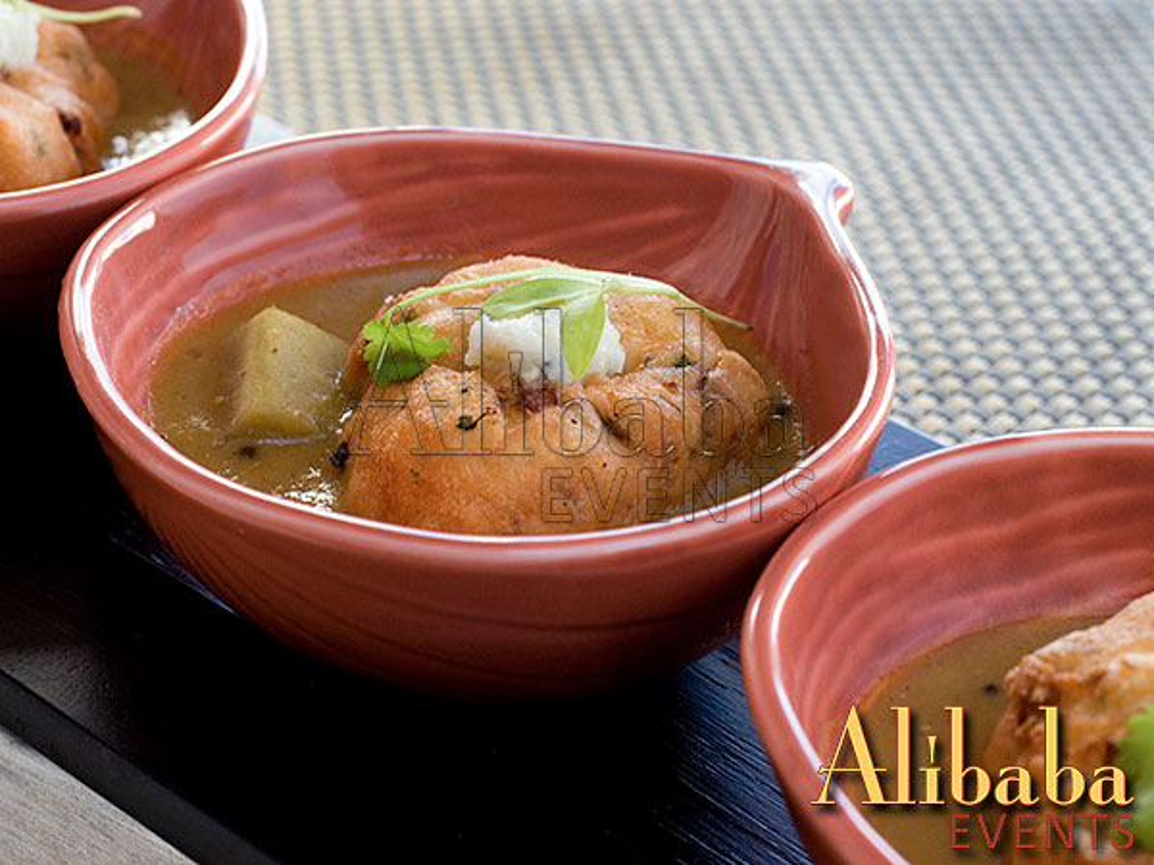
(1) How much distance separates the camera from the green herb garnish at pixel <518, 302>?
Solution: 13 inches
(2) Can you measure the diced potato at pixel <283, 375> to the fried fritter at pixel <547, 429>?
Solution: 2 inches
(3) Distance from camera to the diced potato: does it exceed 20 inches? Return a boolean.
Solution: false
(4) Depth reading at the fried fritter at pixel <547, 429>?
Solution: 12 inches
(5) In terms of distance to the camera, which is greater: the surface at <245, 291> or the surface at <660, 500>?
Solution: the surface at <245, 291>
